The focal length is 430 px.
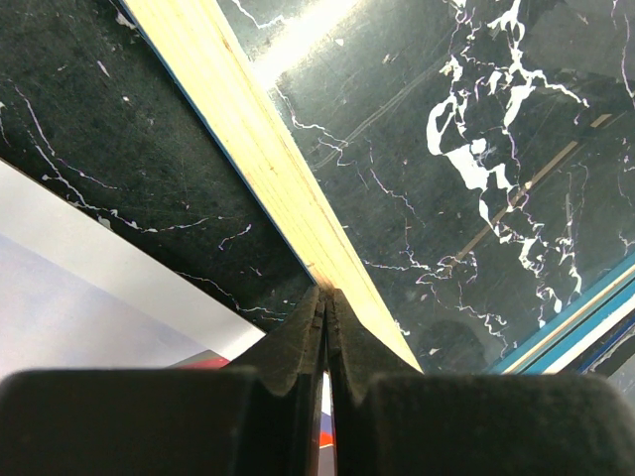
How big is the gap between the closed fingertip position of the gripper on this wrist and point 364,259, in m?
0.03

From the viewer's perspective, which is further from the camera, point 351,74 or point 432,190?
point 432,190

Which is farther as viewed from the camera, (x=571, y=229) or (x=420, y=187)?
(x=571, y=229)

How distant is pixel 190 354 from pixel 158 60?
0.318 ft

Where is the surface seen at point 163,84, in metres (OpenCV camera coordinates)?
(-0.041, -0.041, 0.114)

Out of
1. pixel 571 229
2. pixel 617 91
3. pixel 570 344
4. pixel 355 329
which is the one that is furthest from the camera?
pixel 570 344

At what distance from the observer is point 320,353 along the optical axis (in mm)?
97

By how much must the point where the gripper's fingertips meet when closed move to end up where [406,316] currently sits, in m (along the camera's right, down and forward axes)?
(0.040, 0.018, 0.054)

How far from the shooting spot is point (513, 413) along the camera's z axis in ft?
0.10

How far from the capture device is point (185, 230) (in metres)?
0.14

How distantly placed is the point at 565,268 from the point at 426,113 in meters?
0.15

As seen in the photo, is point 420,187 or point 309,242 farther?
point 420,187

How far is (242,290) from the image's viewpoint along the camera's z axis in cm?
15.6

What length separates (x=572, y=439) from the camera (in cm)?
2.9

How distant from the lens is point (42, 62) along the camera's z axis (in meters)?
0.10

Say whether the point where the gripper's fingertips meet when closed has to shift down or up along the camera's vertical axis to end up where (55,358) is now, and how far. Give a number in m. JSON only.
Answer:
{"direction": "down", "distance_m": 0.018}

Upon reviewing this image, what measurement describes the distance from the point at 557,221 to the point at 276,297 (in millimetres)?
157

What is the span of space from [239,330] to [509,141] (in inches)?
5.31

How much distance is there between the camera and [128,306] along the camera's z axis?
13.5cm

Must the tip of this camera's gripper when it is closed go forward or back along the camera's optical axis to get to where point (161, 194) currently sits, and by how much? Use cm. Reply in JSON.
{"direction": "back", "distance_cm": 2.1}

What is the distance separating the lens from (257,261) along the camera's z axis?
15.3 centimetres

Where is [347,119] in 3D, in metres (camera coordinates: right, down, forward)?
(0.010, -0.039, 0.142)

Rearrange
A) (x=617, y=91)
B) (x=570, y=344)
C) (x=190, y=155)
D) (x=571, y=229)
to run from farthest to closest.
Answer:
(x=570, y=344) → (x=571, y=229) → (x=617, y=91) → (x=190, y=155)

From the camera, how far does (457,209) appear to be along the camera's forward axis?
185 mm

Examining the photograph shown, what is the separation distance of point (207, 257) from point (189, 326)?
25 mm

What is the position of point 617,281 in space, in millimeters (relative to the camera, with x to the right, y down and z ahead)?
(198, 28, 273)

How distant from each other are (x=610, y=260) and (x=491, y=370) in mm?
105
